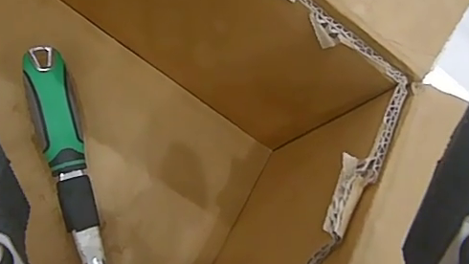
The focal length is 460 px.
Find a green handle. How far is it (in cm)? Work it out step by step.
Pixel: (46, 77)
Opposite edges: (39, 46), (68, 171)
Size in the image = sqrt((68 - 39)^2 + (171 - 46)^2) = 128 px
Actual size: about 8.3 cm
Distance = focal length * actual size / size in the image = 460 * 8.3 / 128 = 29.8 cm
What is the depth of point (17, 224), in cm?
10.2
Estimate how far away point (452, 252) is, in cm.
7.9
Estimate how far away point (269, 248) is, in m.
0.25
